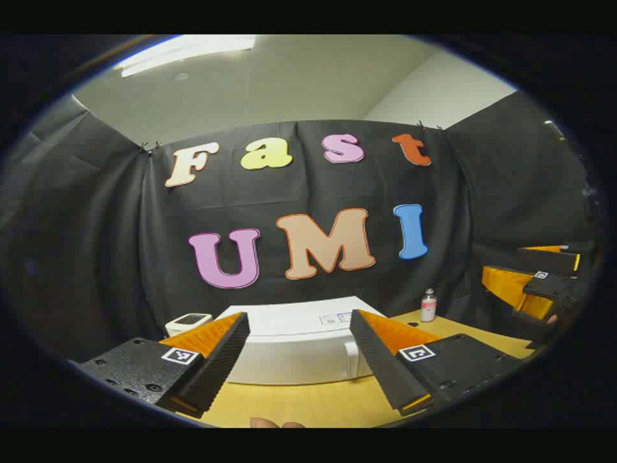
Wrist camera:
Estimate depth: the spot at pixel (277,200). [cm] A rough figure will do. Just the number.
74
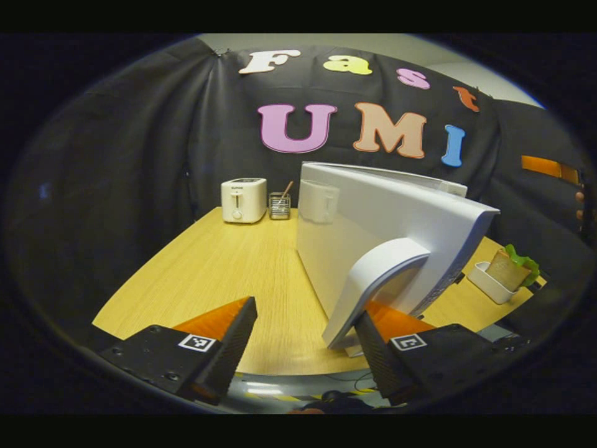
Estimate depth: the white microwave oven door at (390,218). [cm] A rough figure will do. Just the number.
13
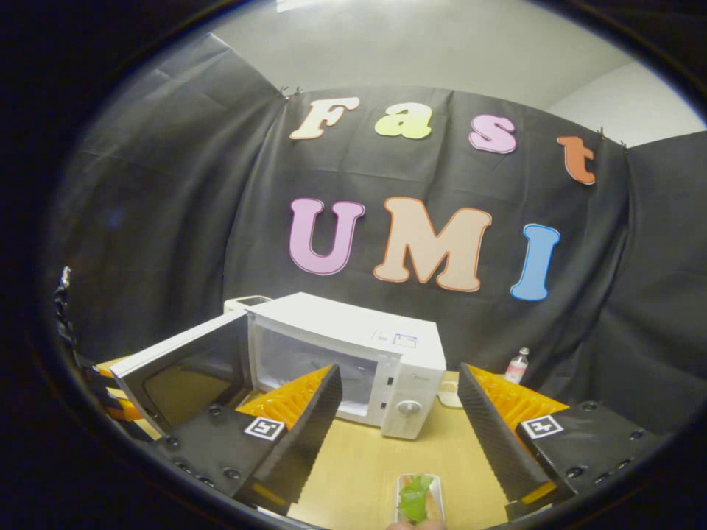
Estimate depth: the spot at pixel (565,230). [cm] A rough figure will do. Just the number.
58
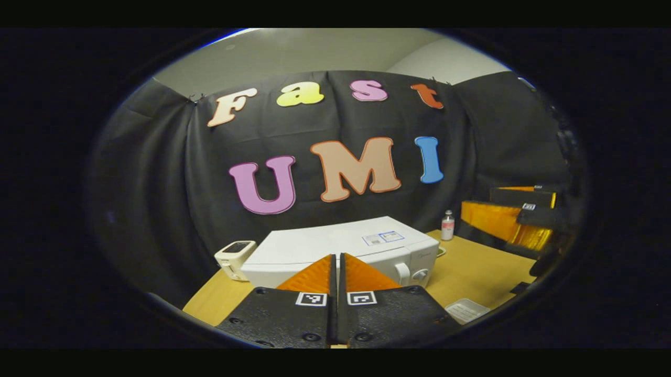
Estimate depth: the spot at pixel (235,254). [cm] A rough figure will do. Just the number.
49
